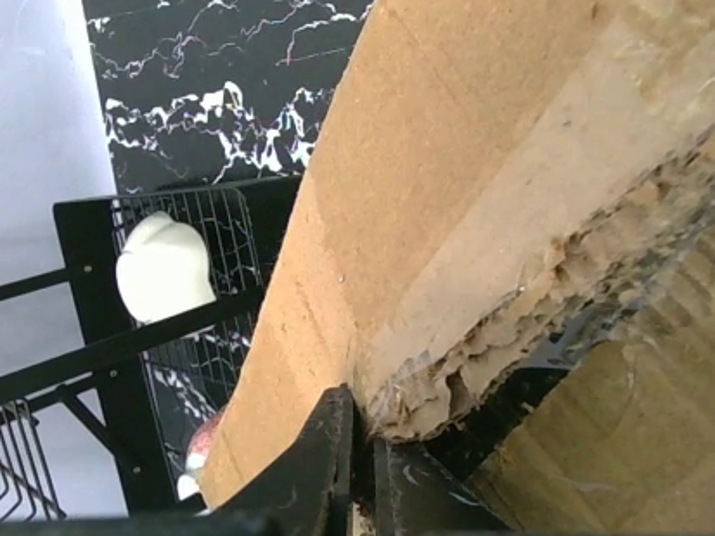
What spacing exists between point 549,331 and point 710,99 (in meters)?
0.037

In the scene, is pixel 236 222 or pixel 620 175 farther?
pixel 236 222

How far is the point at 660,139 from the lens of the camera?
0.078 meters

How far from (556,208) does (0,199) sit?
0.598 m

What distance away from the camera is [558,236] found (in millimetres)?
90

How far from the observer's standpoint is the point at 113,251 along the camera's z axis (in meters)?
0.591

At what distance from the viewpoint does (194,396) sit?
62.6 cm

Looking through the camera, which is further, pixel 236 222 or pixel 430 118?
pixel 236 222

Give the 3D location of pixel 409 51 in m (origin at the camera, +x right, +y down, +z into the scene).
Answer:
(0.009, -0.038, 0.120)

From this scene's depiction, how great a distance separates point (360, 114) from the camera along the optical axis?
0.439ft

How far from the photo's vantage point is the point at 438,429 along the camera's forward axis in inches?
4.24

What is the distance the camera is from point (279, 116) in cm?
43.9

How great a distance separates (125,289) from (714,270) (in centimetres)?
47.5

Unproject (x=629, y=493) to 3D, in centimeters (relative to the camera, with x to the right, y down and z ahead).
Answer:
(3.8, 3.1, 9.0)

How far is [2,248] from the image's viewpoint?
0.592 meters

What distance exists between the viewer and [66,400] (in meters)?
0.569

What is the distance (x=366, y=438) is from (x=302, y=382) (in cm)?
5.4

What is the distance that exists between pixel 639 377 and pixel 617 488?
0.054 ft

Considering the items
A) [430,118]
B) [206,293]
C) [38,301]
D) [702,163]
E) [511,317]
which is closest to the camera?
[702,163]

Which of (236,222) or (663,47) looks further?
(236,222)

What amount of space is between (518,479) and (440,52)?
0.070m

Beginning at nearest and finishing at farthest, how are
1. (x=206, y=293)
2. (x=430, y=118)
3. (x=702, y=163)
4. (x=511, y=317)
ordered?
(x=702, y=163) → (x=511, y=317) → (x=430, y=118) → (x=206, y=293)

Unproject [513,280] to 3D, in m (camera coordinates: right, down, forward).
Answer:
(0.022, 0.002, 0.095)
